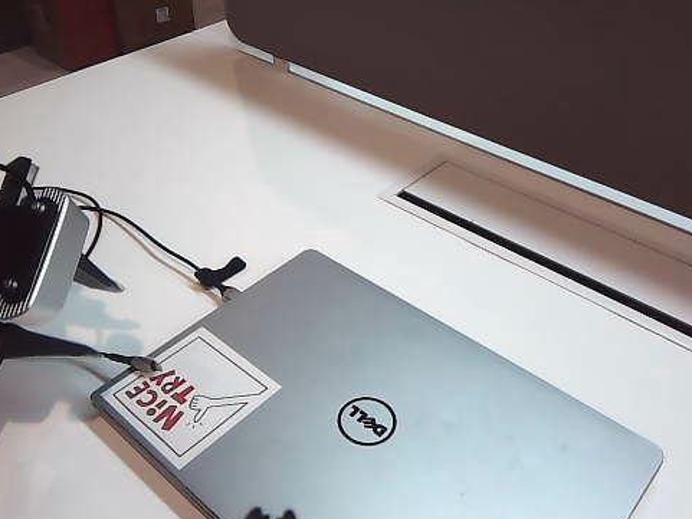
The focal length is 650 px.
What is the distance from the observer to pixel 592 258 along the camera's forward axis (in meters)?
0.620

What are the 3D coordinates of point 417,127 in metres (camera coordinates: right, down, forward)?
(0.089, -0.163, 0.815)

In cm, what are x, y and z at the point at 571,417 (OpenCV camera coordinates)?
(15.6, 10.9, 45.1)

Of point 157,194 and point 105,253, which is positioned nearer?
point 105,253

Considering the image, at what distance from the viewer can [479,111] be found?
732mm

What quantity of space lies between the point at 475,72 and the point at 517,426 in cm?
40.9

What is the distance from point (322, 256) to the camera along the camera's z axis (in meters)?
0.581

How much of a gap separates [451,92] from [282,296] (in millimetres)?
345

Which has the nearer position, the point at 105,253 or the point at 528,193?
the point at 105,253

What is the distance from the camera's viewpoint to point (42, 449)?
0.442 m

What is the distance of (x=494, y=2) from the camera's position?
64.8 centimetres

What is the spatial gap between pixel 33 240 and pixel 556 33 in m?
0.496

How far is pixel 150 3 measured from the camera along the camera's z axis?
9.197ft

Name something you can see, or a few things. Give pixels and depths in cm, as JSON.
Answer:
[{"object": "laptop", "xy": [415, 444], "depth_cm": 43.0}]

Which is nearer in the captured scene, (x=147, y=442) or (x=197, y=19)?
(x=147, y=442)

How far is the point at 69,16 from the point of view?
2599 millimetres

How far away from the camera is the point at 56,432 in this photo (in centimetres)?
45.3

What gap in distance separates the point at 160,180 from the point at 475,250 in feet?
1.127
